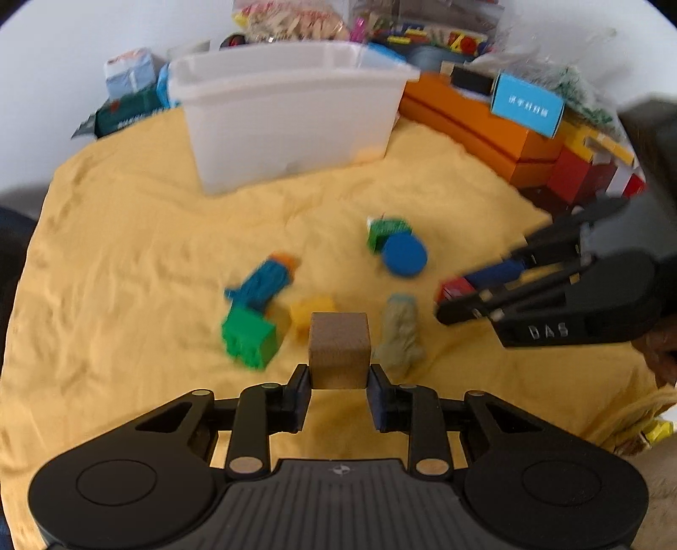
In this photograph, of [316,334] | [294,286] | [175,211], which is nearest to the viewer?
[316,334]

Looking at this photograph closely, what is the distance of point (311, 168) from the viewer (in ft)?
1.180

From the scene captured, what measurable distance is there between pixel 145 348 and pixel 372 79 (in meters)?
0.337

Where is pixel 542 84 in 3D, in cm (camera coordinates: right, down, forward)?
(32.9, -34.8, 33.8)

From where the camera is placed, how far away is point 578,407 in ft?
0.607

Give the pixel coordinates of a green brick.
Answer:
(249,338)

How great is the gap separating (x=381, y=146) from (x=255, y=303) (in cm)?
27.9

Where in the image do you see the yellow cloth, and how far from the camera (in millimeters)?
(127,254), 254 millimeters

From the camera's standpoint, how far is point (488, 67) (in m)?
0.368

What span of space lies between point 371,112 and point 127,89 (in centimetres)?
49.7

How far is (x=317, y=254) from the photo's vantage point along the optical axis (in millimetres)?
276

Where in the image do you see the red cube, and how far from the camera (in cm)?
[455, 290], 20.8 cm

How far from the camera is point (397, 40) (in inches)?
18.84

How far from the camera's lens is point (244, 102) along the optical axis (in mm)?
249

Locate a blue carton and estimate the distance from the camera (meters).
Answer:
[529,103], 0.309 meters

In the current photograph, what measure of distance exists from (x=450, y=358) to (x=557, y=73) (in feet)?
1.645

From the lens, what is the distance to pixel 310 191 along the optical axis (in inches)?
13.00

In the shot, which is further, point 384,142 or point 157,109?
point 157,109

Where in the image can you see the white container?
[287,122]

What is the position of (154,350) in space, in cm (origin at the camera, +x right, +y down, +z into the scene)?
(-13.5, 3.6, 20.1)

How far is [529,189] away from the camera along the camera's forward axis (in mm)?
418

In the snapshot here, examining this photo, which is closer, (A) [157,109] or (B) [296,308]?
(B) [296,308]

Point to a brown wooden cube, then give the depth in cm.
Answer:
(338, 349), 13.8 cm
